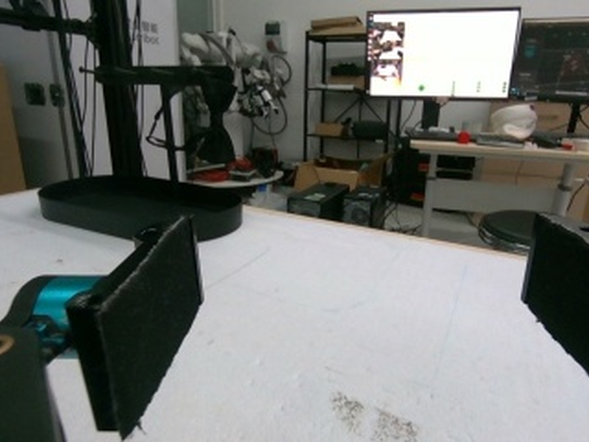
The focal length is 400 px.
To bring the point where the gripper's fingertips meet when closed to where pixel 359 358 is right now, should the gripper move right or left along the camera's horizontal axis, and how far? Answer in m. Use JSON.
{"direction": "right", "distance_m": 0.028}

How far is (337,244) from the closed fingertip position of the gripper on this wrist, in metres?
0.358

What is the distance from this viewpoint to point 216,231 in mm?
475

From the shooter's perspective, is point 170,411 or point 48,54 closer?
point 170,411

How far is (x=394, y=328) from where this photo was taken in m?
0.299

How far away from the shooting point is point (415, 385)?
0.240 meters

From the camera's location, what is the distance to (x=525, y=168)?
6.880 ft

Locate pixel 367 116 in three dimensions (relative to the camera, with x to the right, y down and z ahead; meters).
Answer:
(0.627, -0.892, 3.392)

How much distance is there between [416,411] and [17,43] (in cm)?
255.5

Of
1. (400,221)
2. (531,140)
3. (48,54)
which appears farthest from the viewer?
(400,221)

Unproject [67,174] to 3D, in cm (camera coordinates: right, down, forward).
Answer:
(-118.3, -24.6, 216.0)

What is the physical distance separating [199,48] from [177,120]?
28.25 inches

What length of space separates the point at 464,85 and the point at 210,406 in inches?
68.85

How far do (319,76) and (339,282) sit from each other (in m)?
3.362

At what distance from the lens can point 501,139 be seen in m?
1.517

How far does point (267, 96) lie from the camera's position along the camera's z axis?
123.99 inches

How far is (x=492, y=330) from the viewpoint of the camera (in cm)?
29.4

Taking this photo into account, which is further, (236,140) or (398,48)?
(236,140)

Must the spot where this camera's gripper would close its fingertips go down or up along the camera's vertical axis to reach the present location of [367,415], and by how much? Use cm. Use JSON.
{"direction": "down", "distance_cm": 10.1}

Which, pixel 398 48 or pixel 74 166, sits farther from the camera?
pixel 74 166

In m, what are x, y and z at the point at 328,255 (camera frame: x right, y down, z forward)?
(0.038, 0.037, 0.436)

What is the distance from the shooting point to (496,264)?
1.351 ft

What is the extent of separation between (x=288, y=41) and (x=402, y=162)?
1536mm

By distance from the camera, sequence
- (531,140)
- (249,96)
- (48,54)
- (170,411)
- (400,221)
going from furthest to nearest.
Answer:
(249,96) → (400,221) → (48,54) → (531,140) → (170,411)

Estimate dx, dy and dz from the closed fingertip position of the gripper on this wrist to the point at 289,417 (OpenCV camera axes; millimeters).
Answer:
(-18, 100, 107)

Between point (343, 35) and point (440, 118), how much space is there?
3.213 ft

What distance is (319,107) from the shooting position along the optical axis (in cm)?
354.8
